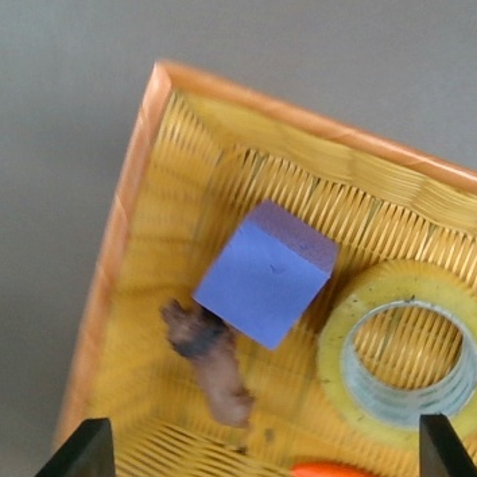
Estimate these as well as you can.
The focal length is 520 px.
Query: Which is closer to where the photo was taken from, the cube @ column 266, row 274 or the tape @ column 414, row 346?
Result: The cube
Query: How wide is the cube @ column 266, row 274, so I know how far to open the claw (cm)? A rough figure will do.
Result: Around 6 centimeters
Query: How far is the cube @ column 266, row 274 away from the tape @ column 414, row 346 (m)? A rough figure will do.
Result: Around 0.13 meters
